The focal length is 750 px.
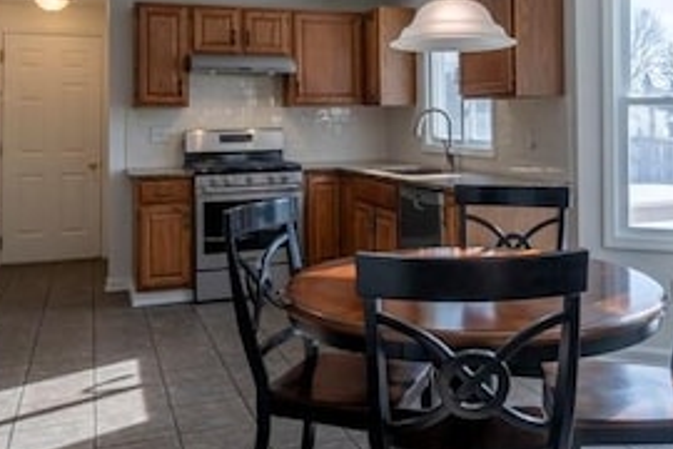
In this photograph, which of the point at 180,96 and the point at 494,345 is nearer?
the point at 494,345

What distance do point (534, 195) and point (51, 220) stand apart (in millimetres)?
5407

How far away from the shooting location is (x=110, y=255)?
5986 millimetres

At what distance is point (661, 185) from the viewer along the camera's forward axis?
3.78 meters

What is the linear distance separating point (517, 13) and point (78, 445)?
9.49ft

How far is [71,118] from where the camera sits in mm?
7045

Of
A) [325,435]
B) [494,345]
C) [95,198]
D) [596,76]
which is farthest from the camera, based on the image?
[95,198]

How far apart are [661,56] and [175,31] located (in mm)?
3496

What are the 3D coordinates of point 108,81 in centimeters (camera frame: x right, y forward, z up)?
(-173, 579, 113)

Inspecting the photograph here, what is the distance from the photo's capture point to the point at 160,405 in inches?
143

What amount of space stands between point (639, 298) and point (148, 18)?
439 cm

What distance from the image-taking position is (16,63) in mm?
6846

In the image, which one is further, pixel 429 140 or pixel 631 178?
pixel 429 140

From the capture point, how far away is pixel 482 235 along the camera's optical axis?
14.2 ft

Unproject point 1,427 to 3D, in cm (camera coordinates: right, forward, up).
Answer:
(-140, 345, -83)

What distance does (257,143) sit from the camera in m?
6.05

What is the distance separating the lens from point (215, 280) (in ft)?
18.1

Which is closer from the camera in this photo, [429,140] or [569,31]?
[569,31]

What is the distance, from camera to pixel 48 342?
4.67m

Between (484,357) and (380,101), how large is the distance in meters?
4.33

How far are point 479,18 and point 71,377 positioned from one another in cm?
282

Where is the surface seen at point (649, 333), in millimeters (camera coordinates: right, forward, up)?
(843, 1994, -283)

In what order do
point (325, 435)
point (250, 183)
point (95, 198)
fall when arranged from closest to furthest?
point (325, 435), point (250, 183), point (95, 198)
